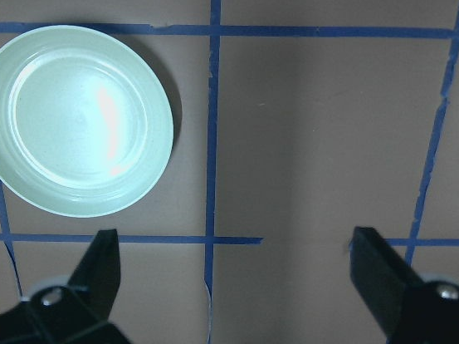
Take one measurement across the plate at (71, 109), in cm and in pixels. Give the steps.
True size: about 19.5 cm
Opposite edges: (73, 26), (73, 216)
Size in pixels = 216 - 26 = 190 px
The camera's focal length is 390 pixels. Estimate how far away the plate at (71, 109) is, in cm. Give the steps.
Distance from the camera = focal length * true size / size in pixels = 390 * 19.5 / 190 = 40.0 cm
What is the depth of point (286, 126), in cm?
40.9
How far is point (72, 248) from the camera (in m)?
0.460
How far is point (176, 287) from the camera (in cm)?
47.7
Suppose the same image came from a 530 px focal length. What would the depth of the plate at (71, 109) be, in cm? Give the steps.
Distance from the camera = focal length * true size / size in pixels = 530 * 19.5 / 190 = 54.4 cm
